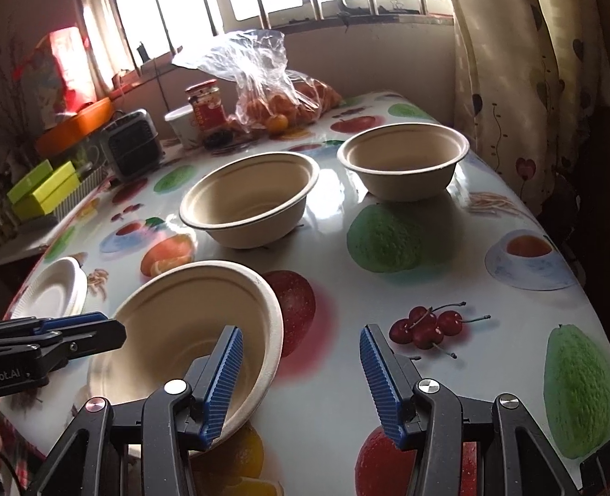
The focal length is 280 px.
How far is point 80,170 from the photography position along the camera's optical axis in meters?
0.594

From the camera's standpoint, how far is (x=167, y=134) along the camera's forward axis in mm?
771

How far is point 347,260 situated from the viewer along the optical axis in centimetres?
22.5

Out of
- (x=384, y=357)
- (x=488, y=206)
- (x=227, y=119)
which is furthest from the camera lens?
(x=227, y=119)

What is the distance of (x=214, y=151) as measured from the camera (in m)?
0.504

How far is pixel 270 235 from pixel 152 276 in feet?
0.445

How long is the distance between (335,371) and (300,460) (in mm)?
58

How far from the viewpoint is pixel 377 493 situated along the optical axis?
0.321 ft

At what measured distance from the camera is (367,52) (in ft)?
1.934

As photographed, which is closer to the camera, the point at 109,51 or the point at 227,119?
the point at 227,119

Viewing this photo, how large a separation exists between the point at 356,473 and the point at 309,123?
0.542 m

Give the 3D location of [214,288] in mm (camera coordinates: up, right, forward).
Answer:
(-26, -59, 177)

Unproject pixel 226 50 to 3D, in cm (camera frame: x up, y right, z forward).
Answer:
(42.0, -16.3, 48.0)

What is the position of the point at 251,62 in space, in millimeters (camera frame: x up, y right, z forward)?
(389, -109, 494)

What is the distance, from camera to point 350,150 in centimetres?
28.5

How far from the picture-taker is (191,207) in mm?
250

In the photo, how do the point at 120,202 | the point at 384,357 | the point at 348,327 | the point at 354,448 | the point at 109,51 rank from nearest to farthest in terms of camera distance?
the point at 384,357
the point at 354,448
the point at 348,327
the point at 120,202
the point at 109,51

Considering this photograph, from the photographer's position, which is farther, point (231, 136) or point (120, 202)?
point (231, 136)

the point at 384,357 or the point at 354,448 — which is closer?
the point at 384,357

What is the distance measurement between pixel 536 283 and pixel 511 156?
382mm

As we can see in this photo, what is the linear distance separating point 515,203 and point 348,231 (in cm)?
17.9

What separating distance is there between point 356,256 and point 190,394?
0.175 meters

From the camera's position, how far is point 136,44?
58.9 cm
